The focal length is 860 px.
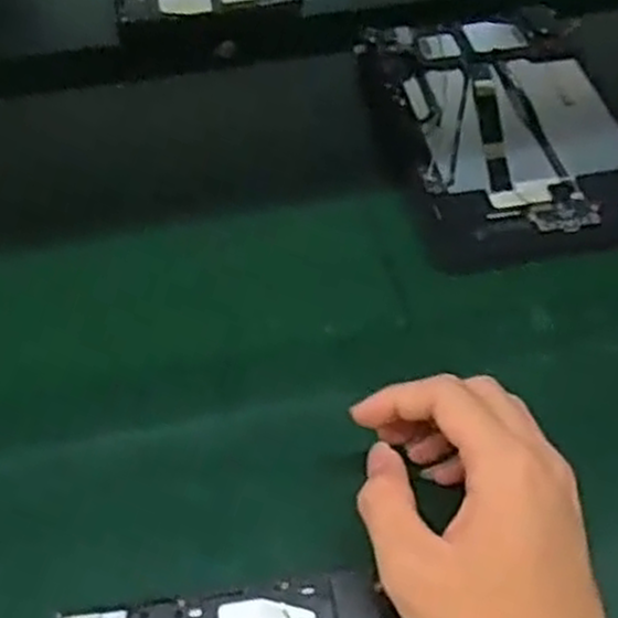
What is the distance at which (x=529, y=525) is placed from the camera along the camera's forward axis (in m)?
0.335

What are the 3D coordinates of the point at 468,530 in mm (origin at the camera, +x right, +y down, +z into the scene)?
(63, 88, 345)

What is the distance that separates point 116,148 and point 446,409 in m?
0.423

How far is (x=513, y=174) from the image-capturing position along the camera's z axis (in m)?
0.556

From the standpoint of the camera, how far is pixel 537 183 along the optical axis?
0.548 metres

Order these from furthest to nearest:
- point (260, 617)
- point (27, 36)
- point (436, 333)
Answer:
point (27, 36)
point (436, 333)
point (260, 617)

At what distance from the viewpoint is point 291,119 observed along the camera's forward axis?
26.94 inches

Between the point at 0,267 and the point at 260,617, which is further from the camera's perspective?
the point at 0,267

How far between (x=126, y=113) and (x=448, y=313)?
33.5 cm

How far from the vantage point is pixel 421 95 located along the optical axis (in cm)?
61.2

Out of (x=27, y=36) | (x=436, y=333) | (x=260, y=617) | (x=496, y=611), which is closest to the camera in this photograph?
(x=496, y=611)

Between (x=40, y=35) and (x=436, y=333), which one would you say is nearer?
(x=436, y=333)

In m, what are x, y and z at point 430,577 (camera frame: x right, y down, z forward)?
(0.049, 0.107, 0.346)

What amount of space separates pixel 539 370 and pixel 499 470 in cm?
12.5

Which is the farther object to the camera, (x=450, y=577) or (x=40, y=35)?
(x=40, y=35)

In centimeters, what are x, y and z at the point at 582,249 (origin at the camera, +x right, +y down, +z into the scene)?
(16.3, -3.5, 51.6)

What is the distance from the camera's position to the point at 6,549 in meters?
0.418

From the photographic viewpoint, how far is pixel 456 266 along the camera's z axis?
1.718ft

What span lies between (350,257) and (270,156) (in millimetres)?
170

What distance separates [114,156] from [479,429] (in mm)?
439

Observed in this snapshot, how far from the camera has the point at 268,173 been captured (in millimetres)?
681

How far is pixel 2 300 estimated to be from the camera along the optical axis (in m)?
0.543

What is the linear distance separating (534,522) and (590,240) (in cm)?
23.5
